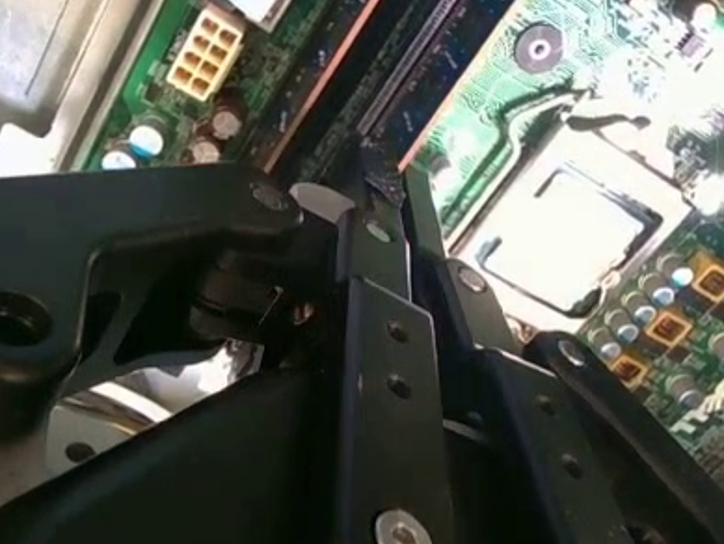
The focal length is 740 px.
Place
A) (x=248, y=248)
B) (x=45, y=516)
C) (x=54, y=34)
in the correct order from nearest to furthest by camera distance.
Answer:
(x=45, y=516), (x=248, y=248), (x=54, y=34)

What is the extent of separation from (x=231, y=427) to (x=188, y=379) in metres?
0.160

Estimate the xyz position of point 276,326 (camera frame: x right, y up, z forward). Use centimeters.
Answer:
(-1.3, -0.8, 11.5)

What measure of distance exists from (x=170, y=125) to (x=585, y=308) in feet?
0.406

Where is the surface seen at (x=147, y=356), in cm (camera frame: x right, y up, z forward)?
(-3.1, -1.2, 10.5)

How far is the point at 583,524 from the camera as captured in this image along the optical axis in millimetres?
75

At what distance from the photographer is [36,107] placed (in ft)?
0.622

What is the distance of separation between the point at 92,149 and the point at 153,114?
2.1cm

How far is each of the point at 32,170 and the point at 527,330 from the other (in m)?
0.144

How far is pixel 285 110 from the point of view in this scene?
0.159m

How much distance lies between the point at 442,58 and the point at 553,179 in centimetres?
4.8

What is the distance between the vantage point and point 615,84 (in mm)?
180

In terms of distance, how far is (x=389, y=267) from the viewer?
115 mm

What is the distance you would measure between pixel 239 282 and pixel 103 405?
14.1 centimetres

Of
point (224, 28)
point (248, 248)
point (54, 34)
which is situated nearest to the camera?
point (248, 248)

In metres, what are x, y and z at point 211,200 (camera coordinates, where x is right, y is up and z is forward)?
(-0.022, 0.010, 0.106)

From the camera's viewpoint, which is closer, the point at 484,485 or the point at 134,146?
the point at 484,485

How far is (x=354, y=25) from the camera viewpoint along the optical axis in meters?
0.138

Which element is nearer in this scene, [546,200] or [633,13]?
[633,13]

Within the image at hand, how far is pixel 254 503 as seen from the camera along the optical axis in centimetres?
7.0

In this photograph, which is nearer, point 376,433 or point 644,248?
point 376,433

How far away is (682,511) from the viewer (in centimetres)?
9.3

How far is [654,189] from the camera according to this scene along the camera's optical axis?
191 mm
